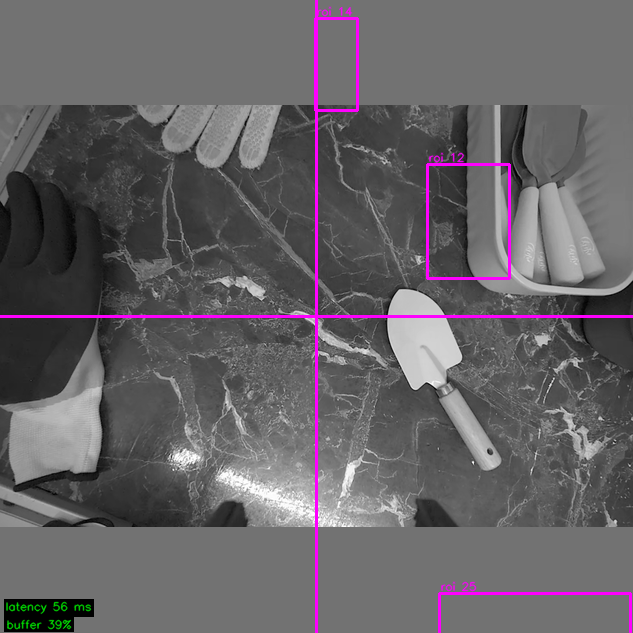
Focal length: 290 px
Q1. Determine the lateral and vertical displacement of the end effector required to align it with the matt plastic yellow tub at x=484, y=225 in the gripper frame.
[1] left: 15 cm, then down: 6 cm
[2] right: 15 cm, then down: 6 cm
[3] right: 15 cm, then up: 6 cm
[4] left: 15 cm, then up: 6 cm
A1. [3]

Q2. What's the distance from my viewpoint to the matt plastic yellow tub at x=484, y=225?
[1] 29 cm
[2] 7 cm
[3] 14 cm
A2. [1]

